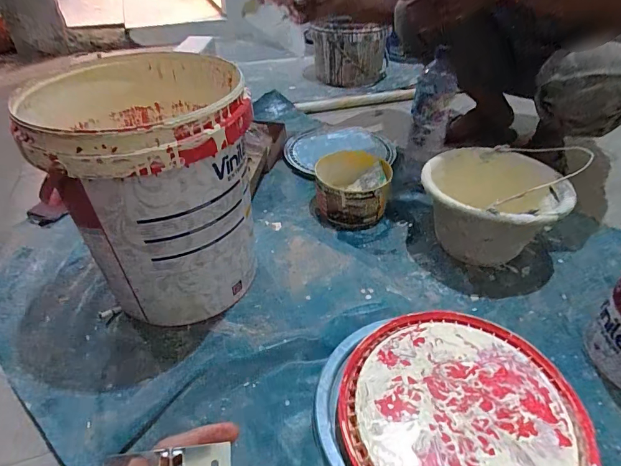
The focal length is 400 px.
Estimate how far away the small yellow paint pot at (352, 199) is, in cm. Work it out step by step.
Edges: (353, 150), (353, 229)
Real span: about 18.3 cm
Apparent span = 229 - 150 = 79 px
Depth = focal length * real span / apparent span = 400 * 18.3 / 79 = 92.7 cm
